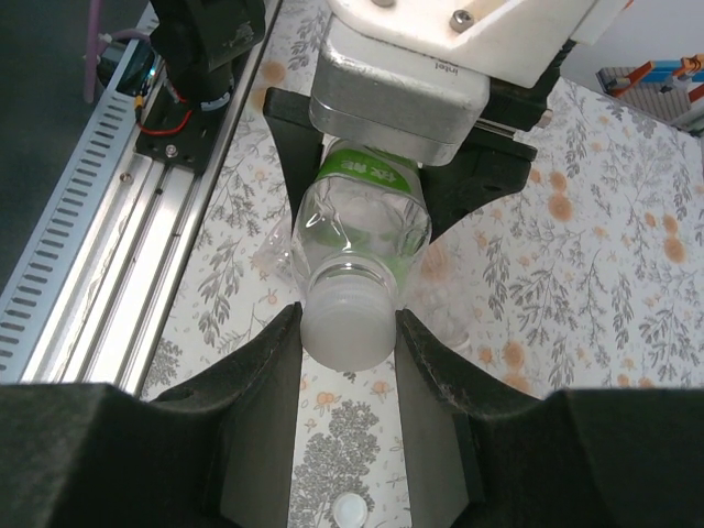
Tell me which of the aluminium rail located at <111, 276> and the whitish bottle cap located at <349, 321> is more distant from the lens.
The aluminium rail
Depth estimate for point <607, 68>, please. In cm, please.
71.5 cm
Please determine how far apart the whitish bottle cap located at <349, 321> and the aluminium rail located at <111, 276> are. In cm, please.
34.4 cm
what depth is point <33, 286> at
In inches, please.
14.8 in
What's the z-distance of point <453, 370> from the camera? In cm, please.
9.1 cm
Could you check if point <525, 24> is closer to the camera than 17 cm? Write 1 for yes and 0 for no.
1
